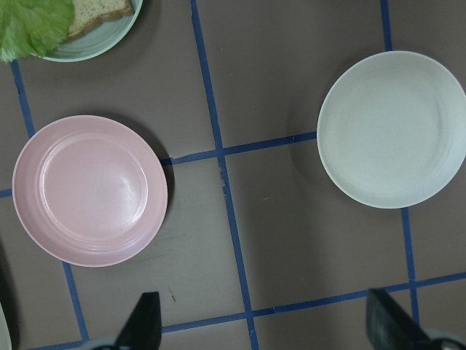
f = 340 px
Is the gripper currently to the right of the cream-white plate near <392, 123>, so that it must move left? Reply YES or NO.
NO
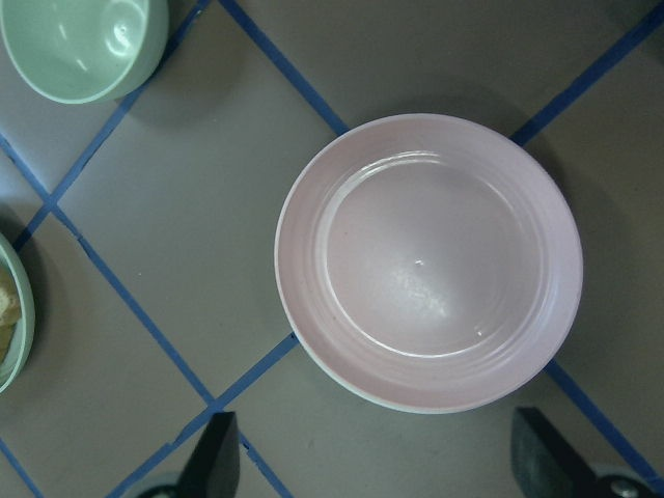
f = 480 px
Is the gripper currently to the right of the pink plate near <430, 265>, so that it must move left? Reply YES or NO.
NO
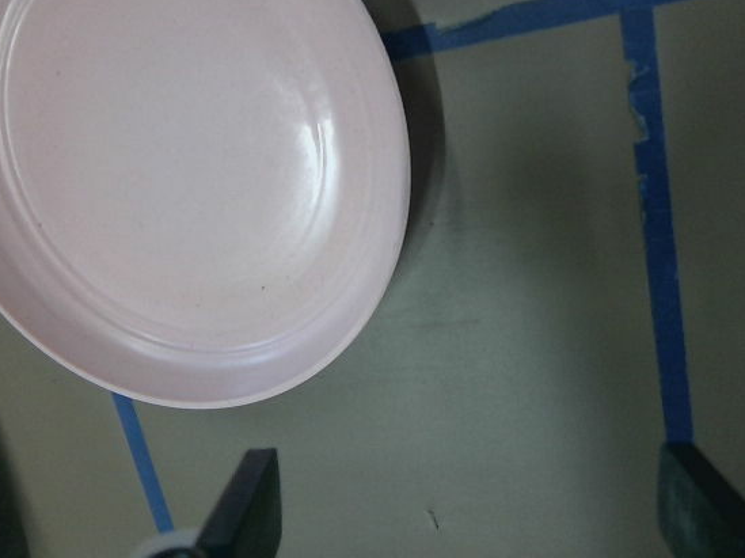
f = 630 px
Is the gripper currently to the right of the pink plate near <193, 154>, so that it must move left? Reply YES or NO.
YES
